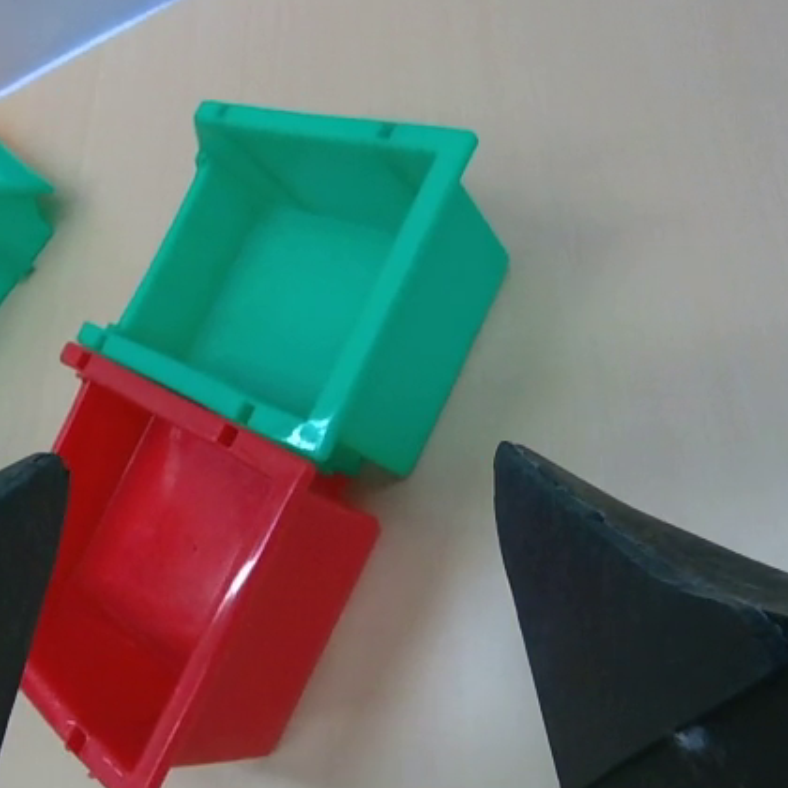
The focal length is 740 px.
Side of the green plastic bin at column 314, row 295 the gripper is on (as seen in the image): left
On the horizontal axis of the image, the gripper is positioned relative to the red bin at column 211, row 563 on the right.
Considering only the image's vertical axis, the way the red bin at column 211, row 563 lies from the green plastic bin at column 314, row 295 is down.
